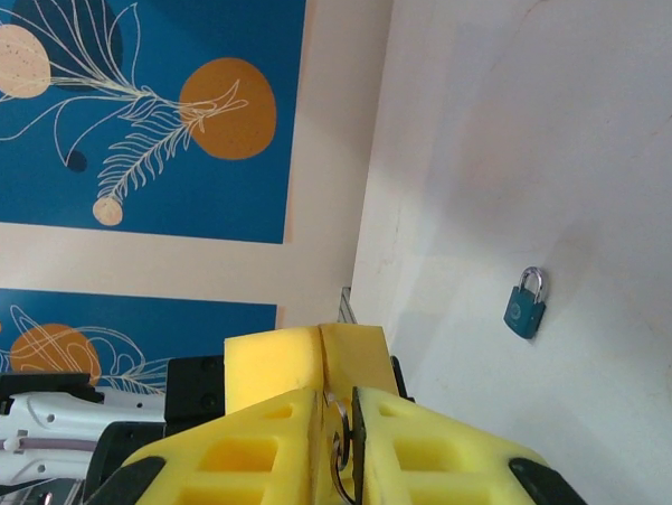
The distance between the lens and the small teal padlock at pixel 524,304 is 0.267 m.
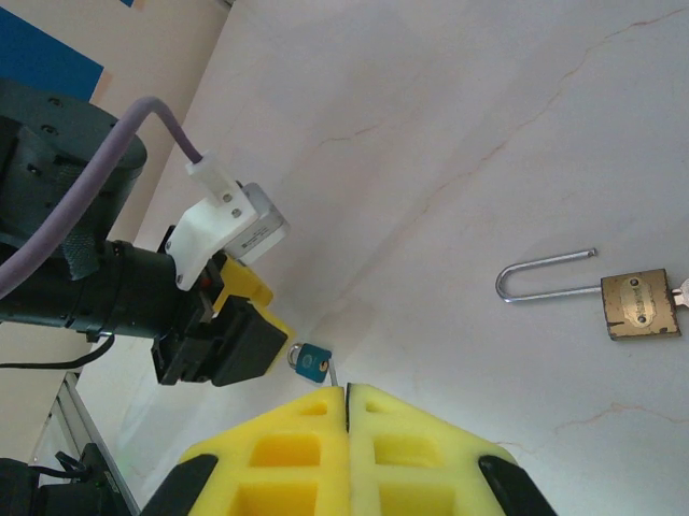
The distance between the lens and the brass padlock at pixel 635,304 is 0.186 m.
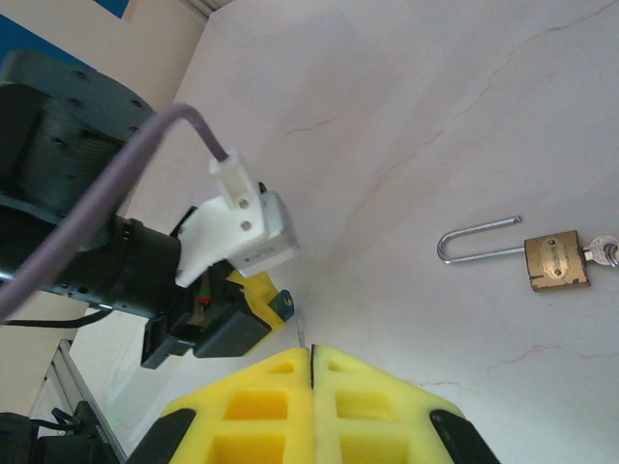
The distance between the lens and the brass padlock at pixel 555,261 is 0.198 m.
